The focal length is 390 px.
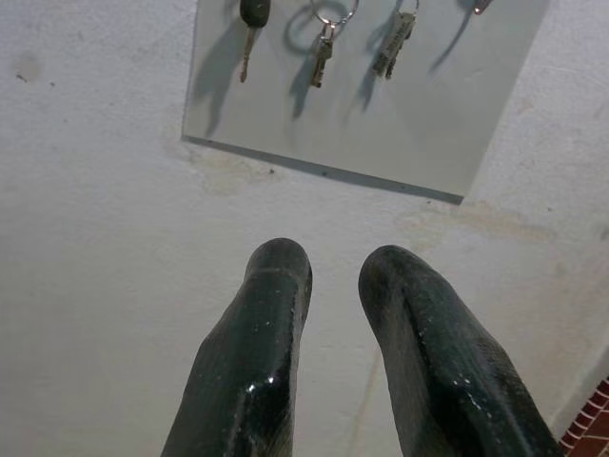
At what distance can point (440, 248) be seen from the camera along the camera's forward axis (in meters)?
0.429

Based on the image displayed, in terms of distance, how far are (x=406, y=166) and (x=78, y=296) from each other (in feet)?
1.258

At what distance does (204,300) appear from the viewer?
0.443 m

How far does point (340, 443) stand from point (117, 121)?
505 millimetres

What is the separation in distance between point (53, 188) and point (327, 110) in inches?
10.93

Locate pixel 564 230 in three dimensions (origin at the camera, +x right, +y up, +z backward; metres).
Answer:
(0.284, -0.003, -0.427)

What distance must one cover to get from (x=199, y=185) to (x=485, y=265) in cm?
32.6

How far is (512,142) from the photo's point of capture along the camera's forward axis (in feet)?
1.248

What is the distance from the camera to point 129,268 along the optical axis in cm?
42.1

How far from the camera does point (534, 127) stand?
1.231ft

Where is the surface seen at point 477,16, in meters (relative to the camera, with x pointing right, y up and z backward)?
(0.144, 0.180, -0.329)

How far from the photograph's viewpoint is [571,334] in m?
0.493

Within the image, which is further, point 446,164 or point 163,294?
point 163,294

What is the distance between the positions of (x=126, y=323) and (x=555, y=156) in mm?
500

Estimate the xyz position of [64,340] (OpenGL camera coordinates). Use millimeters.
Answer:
(-288, -133, -457)

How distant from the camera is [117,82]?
341 millimetres

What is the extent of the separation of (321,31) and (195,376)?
327 millimetres

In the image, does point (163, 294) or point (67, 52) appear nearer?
point (67, 52)

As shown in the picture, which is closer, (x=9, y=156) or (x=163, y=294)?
(x=9, y=156)

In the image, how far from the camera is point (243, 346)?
61mm

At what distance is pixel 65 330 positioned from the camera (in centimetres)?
45.1
